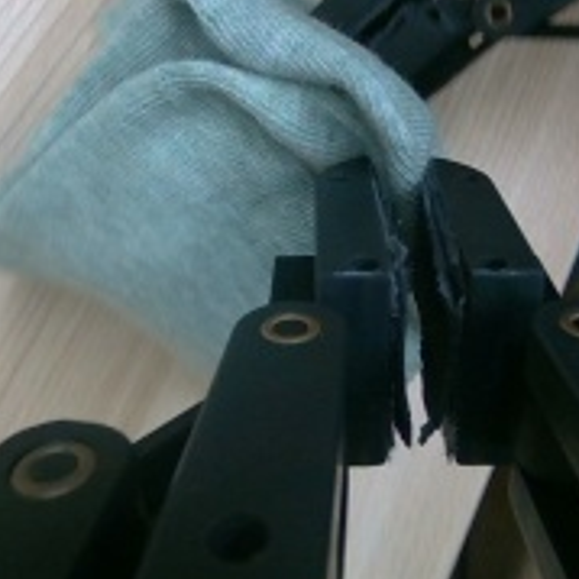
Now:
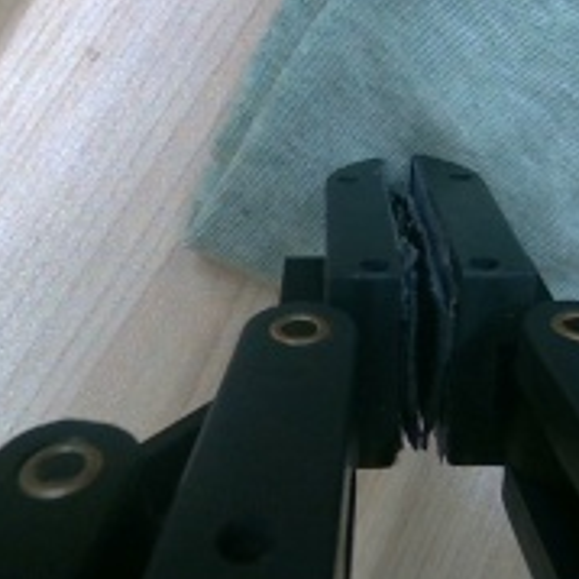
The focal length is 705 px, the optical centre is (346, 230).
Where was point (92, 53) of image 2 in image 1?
out of view
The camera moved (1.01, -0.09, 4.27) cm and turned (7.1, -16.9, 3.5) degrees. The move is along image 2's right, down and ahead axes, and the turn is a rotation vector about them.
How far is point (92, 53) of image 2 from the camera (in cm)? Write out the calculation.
Same point in image 1: out of view, so can't triangulate
Depth ≈ 12.6 cm
